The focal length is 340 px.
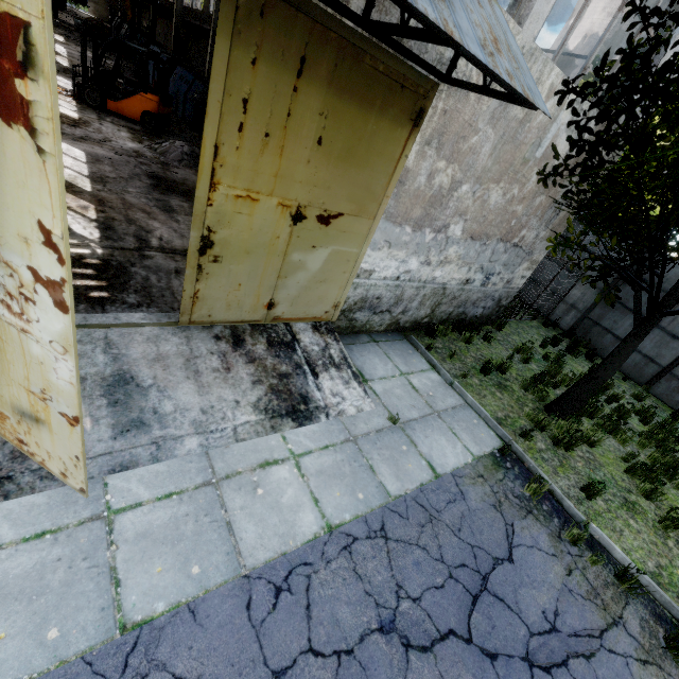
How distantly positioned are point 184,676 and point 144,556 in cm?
96

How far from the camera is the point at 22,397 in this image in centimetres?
248

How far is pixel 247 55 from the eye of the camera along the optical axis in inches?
131

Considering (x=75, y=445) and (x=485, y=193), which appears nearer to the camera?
(x=75, y=445)

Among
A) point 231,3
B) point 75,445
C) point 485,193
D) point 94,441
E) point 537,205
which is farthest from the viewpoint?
point 537,205

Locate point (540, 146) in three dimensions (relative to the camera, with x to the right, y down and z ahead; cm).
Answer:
(379, -363, 640)

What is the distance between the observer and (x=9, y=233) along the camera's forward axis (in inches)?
68.0

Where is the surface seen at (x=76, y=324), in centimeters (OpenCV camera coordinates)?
(-332, -19, 429)

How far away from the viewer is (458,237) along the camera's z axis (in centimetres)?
695

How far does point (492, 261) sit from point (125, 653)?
29.2 feet

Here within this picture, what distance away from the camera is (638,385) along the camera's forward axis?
1142 cm

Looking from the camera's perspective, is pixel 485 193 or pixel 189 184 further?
pixel 189 184

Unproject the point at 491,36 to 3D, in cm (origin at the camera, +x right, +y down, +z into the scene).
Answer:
(148, -294, 329)

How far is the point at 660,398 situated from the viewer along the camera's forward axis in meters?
11.0

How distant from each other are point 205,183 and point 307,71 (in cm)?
163

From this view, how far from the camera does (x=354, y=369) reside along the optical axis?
608cm

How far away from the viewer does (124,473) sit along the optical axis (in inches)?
139

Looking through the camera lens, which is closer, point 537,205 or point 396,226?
point 396,226

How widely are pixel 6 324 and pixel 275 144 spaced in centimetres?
316

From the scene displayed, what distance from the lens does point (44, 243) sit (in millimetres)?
1656

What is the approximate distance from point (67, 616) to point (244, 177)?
4402 mm

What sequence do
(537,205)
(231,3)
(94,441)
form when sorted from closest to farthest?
(231,3) < (94,441) < (537,205)

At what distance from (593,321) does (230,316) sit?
1299 cm
